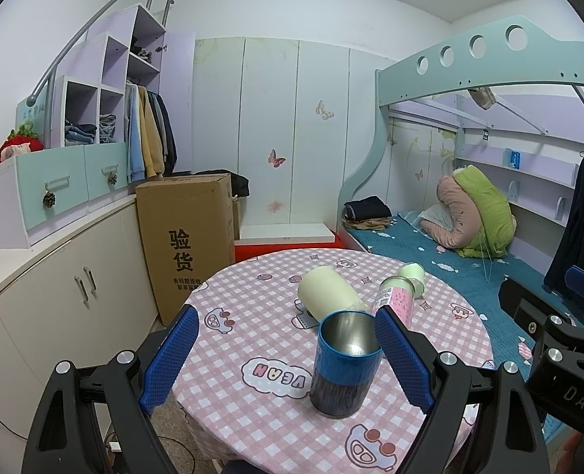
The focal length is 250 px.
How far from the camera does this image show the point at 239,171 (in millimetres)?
1750

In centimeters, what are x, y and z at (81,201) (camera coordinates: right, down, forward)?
(-84.4, -15.1, 72.2)

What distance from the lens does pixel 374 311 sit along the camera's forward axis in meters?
0.331

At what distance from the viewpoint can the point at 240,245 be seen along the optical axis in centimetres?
153.7

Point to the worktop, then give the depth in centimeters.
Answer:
(269, 433), 20.0 centimeters

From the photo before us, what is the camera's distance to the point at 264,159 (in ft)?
5.727

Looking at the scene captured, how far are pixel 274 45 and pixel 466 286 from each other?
1.990 metres

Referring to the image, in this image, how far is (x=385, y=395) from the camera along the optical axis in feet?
0.807

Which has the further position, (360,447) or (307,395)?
(307,395)

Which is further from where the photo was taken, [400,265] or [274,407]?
[400,265]

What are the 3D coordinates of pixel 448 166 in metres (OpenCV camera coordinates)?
(1.477, -0.667, 1.924)

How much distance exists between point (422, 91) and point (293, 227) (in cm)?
130.7

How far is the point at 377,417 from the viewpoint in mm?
216

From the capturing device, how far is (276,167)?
177.6cm

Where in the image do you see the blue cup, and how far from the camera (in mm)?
[345,365], 187 mm

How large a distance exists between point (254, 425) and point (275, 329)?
17.6 cm

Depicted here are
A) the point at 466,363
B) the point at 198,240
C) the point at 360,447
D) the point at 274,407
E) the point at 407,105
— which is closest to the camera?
the point at 360,447

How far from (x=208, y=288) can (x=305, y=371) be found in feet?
0.895

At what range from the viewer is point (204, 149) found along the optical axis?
165.2 cm
